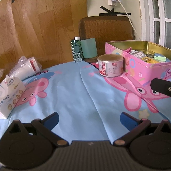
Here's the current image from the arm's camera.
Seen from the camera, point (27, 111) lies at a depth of 0.21 meters.
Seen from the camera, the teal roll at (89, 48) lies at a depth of 0.45 meters.
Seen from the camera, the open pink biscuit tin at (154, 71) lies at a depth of 0.20 meters.
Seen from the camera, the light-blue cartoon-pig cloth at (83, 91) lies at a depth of 0.24 meters.
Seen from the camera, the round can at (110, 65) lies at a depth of 0.26 meters.
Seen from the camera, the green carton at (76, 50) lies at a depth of 0.45 meters.
